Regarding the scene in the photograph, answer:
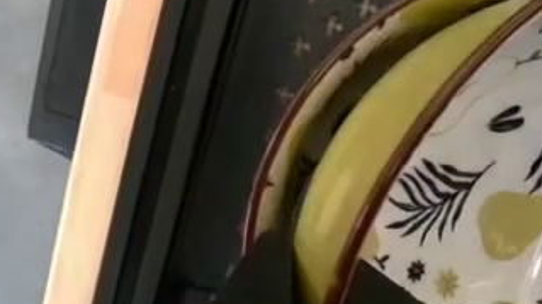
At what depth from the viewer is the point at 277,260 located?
0.09 m

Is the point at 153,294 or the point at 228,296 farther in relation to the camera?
the point at 153,294

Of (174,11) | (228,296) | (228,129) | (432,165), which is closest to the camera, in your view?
(228,296)

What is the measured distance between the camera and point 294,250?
94 millimetres

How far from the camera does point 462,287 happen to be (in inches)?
4.81

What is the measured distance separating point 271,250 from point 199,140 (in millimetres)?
76

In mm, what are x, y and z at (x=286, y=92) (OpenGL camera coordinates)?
(5, 19, -175)

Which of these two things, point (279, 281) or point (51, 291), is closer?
point (279, 281)

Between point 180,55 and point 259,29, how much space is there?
28 millimetres

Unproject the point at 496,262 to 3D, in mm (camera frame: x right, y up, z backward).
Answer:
(51, -25, -124)

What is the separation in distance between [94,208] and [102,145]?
0.83 inches

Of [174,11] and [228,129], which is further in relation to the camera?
[228,129]

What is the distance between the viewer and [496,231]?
122mm

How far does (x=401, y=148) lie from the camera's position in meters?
0.08

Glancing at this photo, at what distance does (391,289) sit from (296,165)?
3.1 cm

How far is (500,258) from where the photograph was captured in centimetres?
12.4

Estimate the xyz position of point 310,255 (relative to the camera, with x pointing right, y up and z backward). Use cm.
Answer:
(0.6, -1.6, -8.5)

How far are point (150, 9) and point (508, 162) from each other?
11.0 centimetres

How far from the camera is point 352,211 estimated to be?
81mm

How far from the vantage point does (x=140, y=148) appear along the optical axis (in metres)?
0.16

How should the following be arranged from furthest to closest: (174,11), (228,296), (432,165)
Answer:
(174,11) > (432,165) > (228,296)

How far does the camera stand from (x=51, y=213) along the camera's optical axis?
1.09 meters
